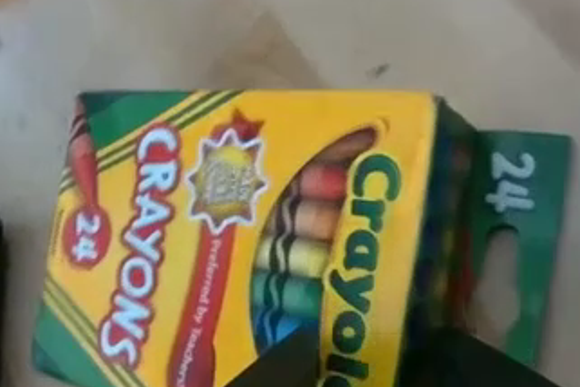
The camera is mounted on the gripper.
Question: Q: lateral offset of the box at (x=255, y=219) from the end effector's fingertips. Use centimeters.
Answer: 2.3 cm to the left, more or less.

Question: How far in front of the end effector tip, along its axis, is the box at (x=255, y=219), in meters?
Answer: About 0.014 m along the axis.

